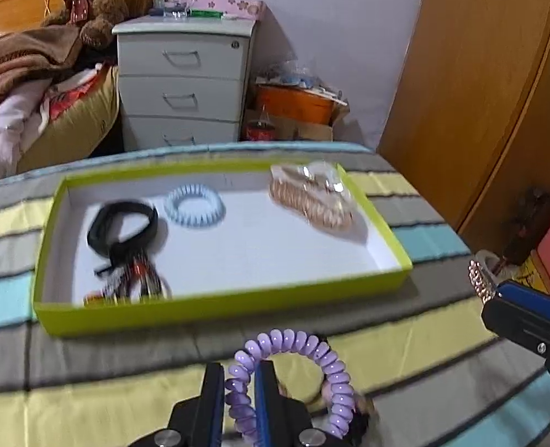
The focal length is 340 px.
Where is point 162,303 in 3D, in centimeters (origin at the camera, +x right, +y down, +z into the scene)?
(-6.7, 4.7, 19.0)

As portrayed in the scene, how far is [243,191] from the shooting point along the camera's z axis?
1.113ft

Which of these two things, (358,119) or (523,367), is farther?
(358,119)

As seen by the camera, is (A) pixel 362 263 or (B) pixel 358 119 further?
(B) pixel 358 119

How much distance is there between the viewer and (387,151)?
4.622 ft

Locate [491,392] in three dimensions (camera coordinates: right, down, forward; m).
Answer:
(0.183, 0.126, 0.212)

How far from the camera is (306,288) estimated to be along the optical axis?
0.223 metres

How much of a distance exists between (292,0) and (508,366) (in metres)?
1.378

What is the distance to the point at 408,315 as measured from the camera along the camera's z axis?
0.845ft

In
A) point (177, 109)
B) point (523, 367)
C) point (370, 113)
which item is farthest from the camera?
point (370, 113)

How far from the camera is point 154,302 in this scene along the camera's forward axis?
0.617 feet

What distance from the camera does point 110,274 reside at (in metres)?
0.229

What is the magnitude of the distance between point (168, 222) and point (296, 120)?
3.425ft

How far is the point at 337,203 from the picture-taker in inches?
11.37

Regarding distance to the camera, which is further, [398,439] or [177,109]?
[177,109]

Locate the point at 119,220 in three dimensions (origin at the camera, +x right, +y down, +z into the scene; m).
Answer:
(-0.136, -0.006, 0.276)

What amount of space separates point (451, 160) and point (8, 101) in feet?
3.691

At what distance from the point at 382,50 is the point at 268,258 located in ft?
4.416

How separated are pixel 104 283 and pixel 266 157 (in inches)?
9.68

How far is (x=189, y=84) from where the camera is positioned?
3.073 feet

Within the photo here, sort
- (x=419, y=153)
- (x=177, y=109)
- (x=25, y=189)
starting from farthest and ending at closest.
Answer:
(x=419, y=153), (x=177, y=109), (x=25, y=189)

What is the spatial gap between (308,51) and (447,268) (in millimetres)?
1234

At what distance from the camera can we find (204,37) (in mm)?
846
